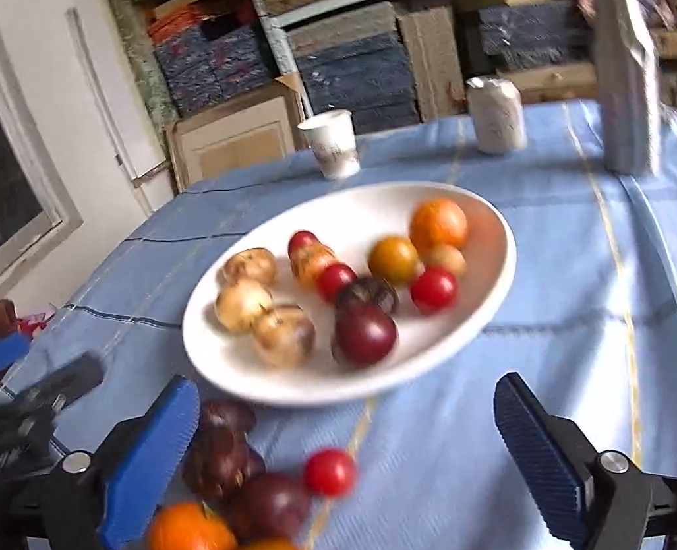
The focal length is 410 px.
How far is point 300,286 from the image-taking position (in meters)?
0.343

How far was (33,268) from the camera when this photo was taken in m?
1.115

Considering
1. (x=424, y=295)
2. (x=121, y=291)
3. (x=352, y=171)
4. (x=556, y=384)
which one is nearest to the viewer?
(x=556, y=384)

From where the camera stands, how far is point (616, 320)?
206 mm

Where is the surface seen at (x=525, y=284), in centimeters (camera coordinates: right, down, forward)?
(13.3, 0.7, 26.8)

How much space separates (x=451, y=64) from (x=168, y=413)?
1.384 m

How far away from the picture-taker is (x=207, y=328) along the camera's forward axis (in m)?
0.312

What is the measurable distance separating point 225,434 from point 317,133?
0.426 meters

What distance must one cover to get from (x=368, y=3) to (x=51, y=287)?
4.813 ft

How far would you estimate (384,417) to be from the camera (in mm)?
222

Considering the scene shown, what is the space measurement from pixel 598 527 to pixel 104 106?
1763 mm

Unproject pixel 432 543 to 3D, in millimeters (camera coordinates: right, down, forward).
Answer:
(42, 122, 151)

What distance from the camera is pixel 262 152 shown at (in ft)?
4.708

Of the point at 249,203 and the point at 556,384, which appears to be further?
the point at 249,203

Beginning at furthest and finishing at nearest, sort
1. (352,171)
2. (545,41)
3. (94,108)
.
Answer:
(94,108)
(545,41)
(352,171)

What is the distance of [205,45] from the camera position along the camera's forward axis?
142.3 cm

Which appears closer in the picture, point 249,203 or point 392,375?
point 392,375

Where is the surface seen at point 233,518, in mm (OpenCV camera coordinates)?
(-50, 115, 163)

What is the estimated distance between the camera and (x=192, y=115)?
1557 mm

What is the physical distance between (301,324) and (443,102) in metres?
1.252

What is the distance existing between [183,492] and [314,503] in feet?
0.291

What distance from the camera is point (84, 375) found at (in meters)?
0.168

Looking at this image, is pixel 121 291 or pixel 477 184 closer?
pixel 477 184
